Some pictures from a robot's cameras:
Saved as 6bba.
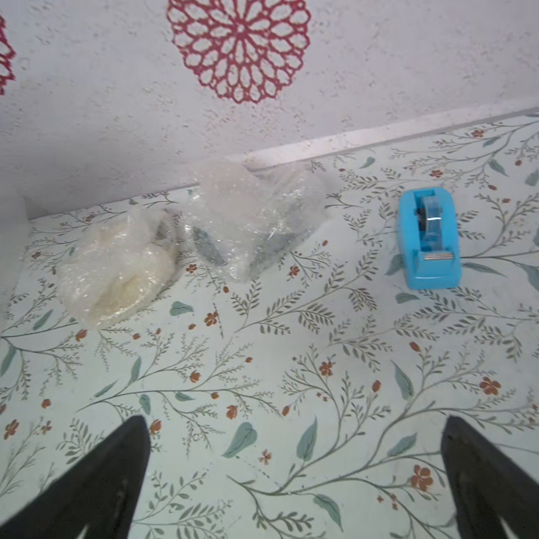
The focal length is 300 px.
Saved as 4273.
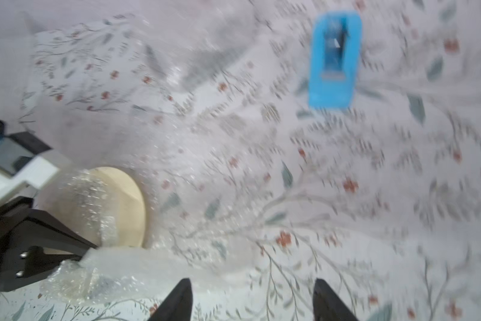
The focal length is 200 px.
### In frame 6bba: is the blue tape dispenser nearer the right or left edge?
right

